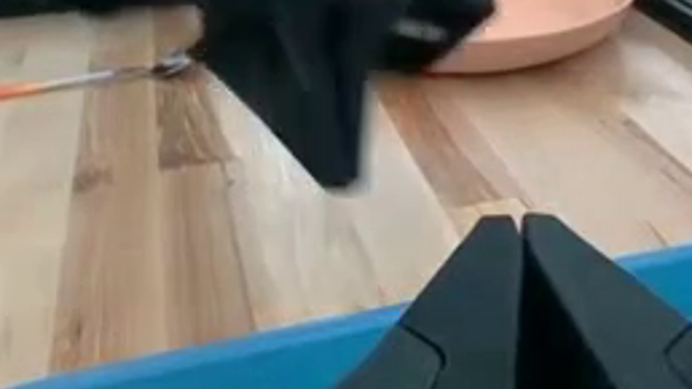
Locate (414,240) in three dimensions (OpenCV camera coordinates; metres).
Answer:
(0.031, 0.020, 0.386)

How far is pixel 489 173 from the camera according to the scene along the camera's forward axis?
1.408 ft

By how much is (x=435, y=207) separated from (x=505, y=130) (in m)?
0.085

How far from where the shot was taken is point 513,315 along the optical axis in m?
0.077

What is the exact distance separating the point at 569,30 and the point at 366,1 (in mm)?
235

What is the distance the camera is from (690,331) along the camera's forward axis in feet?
0.238

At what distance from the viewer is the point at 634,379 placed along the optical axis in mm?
65

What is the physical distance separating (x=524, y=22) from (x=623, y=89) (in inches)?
4.82

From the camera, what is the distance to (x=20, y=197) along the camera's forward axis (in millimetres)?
440

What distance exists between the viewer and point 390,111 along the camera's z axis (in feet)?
1.623

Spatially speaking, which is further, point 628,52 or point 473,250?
point 628,52

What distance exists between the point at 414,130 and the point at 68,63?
0.828 feet

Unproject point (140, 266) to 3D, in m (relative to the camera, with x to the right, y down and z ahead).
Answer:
(-0.086, 0.030, 0.384)

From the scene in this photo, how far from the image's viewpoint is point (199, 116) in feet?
1.652

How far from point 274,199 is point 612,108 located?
7.84 inches

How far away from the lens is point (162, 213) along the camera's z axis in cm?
41.9

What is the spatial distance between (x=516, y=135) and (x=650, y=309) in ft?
1.283

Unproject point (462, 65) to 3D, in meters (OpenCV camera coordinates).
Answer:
(0.071, -0.077, 0.514)

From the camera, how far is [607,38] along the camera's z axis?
566 mm
